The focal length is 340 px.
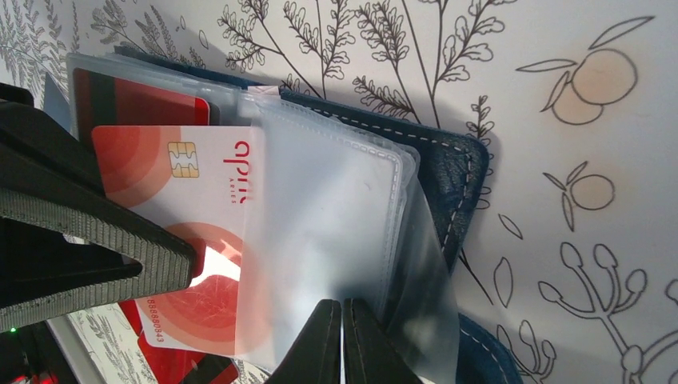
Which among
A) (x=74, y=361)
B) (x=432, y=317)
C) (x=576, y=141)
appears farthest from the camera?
(x=74, y=361)

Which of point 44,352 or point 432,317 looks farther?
point 44,352

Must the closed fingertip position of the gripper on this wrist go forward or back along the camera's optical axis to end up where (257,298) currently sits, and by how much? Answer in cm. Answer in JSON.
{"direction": "forward", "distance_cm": 1.8}

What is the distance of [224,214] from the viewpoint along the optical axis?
10.9cm

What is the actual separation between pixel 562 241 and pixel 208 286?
0.10 metres

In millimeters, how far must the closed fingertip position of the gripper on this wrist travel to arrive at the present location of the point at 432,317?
23

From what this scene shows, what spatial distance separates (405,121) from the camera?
3.21 inches

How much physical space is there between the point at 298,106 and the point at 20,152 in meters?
0.09

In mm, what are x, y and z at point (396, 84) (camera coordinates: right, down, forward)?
(13, -26, 81)

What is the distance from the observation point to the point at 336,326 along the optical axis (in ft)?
0.26

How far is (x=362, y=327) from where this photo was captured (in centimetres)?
7.3

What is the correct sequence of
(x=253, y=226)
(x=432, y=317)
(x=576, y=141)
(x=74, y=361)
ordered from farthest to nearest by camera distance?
1. (x=74, y=361)
2. (x=253, y=226)
3. (x=432, y=317)
4. (x=576, y=141)

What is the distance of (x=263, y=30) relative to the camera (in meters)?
0.10

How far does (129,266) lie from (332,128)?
0.278 ft

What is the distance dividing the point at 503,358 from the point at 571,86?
6.1 centimetres

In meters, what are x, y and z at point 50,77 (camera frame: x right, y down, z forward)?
(-0.169, -0.069, 0.198)

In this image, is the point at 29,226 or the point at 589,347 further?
the point at 29,226

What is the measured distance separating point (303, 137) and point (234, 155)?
0.93 inches

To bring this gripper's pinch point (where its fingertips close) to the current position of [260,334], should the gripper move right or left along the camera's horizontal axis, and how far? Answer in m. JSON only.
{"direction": "left", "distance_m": 0.029}

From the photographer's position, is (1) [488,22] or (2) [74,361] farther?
(2) [74,361]

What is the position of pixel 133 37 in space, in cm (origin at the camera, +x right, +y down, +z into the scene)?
(-8.6, -6.6, 14.1)

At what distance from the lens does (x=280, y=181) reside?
0.10m

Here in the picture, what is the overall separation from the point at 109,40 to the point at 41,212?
0.315 ft

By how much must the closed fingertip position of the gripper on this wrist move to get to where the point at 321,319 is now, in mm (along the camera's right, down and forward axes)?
(-6, -6, -17)

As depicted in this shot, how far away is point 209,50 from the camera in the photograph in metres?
0.12

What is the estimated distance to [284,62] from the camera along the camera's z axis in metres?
0.10

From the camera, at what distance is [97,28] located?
157mm
